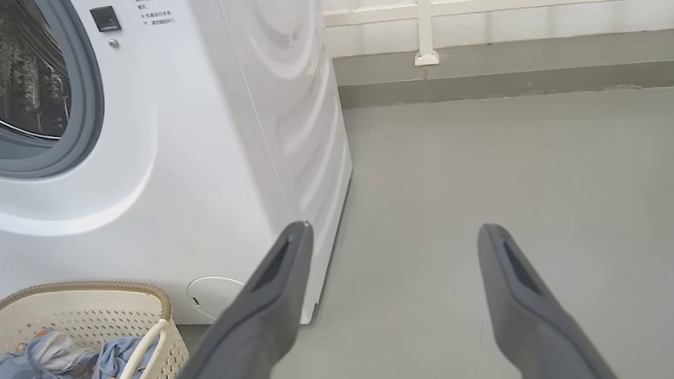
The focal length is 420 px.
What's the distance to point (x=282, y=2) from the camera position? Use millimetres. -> 532 mm
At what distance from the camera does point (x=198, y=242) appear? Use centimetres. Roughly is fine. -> 53 cm
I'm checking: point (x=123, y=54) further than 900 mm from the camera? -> No
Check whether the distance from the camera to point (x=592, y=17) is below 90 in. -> Yes
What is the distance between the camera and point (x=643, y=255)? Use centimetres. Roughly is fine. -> 58 cm
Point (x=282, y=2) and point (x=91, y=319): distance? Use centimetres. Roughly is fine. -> 51 cm
